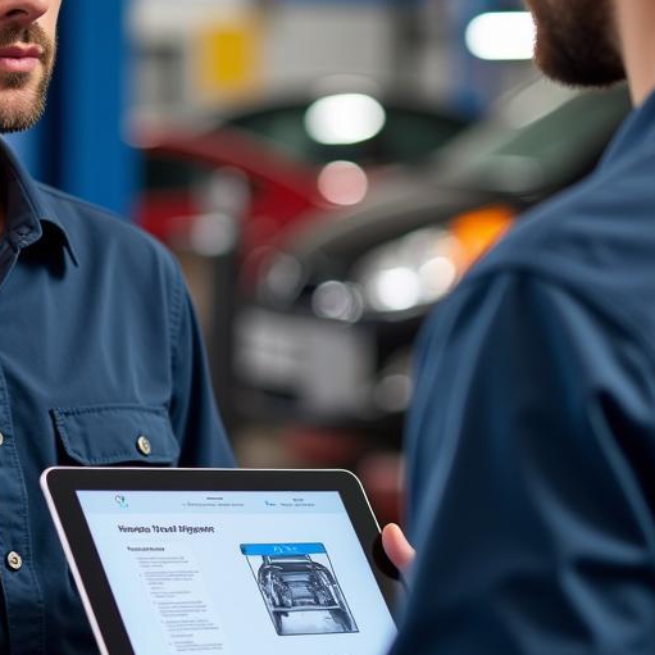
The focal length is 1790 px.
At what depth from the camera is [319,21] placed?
59.9ft

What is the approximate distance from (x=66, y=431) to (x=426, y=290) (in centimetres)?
406

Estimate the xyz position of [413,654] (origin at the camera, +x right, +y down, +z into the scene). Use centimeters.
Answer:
(5, 18, 101)

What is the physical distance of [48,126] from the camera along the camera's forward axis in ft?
12.7

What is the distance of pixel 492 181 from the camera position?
6146 mm

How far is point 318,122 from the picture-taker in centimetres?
1126

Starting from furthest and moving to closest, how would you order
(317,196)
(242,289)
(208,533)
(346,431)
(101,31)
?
1. (317,196)
2. (242,289)
3. (346,431)
4. (101,31)
5. (208,533)

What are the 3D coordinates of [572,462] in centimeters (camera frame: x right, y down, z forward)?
(13, 7, 98)

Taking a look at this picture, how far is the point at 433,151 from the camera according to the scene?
36.2 ft

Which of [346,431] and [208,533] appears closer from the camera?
[208,533]

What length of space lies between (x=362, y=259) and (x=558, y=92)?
1.27 m

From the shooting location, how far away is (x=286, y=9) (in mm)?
18033

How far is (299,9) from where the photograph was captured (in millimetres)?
18177

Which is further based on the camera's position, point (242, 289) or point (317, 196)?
point (317, 196)

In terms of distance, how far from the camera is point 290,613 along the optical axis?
5.03ft

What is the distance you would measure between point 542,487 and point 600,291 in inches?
4.5

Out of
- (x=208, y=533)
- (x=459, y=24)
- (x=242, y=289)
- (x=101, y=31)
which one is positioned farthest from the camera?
(x=459, y=24)

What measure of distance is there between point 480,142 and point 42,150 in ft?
9.85

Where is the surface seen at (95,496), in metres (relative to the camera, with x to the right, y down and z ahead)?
(-0.19, 0.14, 1.48)

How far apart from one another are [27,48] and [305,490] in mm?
513

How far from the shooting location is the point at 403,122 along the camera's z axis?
36.6ft

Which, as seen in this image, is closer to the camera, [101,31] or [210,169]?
[101,31]

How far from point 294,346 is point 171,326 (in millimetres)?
4092
